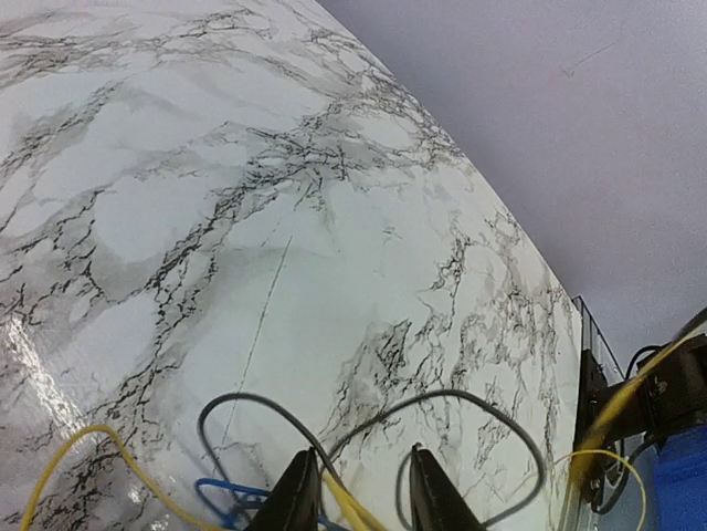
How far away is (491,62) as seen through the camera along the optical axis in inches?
16.63

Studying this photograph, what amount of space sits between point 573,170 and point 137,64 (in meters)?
0.50

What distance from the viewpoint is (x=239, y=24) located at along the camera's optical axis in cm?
27.5

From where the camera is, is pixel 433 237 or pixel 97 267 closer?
pixel 97 267

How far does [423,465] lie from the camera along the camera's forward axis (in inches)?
3.20

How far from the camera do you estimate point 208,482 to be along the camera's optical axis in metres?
0.11

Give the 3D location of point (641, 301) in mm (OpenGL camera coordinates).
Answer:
(424, -43, -452)

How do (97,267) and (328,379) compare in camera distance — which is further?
(328,379)

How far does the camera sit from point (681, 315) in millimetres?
423

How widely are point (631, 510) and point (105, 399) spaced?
55.5 cm

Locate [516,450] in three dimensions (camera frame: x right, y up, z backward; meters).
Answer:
(0.111, -0.126, -0.229)

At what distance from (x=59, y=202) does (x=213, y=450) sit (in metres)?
0.12

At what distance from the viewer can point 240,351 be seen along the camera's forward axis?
14.8 centimetres

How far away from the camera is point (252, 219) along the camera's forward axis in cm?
18.5

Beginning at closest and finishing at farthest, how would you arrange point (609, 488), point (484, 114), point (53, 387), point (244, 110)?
point (53, 387), point (244, 110), point (609, 488), point (484, 114)

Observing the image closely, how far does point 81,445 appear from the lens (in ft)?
0.30

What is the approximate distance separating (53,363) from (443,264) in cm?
25.3
